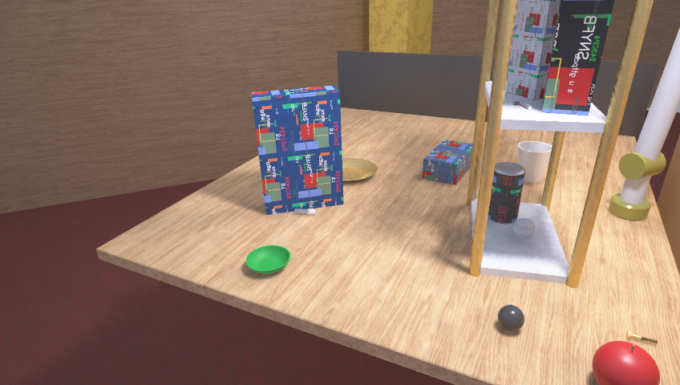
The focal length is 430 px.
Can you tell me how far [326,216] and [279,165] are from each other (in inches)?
6.44

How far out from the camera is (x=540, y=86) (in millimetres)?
759

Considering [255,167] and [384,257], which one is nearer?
[384,257]

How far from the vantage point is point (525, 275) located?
78.5 centimetres

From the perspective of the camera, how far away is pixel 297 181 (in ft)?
3.339

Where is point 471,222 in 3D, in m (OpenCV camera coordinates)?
(0.297, 0.068, 0.969)

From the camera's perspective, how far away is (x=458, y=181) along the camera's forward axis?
1.161 meters

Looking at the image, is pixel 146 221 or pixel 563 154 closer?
pixel 146 221

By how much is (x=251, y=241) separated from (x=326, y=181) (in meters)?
0.232

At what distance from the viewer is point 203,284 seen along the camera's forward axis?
2.650ft

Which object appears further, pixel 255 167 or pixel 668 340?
pixel 255 167

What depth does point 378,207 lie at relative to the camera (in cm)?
105.5

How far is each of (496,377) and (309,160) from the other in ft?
1.959

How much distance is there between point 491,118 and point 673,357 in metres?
0.433

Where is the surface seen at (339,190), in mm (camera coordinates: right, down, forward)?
(-1, -5, 1054)

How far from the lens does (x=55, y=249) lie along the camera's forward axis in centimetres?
243.1

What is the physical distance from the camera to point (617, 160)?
1260mm
